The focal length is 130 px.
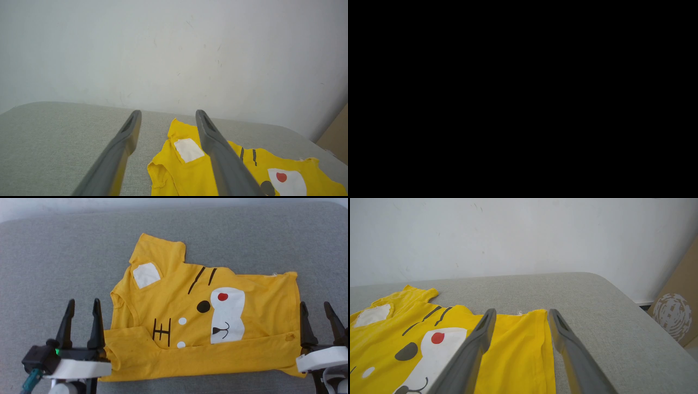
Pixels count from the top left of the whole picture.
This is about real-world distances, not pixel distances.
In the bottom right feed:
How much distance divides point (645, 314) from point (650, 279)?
54.4 centimetres

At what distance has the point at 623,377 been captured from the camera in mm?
191

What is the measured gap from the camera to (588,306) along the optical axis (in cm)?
31.4

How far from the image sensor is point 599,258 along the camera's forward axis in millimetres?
598

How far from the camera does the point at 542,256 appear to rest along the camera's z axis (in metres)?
0.58

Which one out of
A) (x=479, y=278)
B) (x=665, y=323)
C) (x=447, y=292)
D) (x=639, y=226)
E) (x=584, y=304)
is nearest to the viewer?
(x=584, y=304)

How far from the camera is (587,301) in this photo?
1.083 feet

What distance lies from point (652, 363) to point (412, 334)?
1.375 feet

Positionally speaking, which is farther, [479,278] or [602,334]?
[479,278]

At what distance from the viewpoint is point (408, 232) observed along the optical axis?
0.50 metres

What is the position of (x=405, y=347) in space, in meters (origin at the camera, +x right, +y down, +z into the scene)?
(-0.197, 0.088, 0.217)

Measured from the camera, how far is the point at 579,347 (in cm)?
7.0

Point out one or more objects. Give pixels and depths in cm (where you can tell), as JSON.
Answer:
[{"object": "brown cardboard box", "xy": [676, 317]}, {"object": "garment", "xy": [513, 345], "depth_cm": 22.1}]

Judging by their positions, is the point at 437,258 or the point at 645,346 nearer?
the point at 645,346

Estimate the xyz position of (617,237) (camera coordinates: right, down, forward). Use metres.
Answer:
(0.395, -0.241, 0.547)

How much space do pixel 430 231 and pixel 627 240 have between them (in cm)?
80.2

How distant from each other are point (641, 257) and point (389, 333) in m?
0.91

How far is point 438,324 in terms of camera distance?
26.2 cm
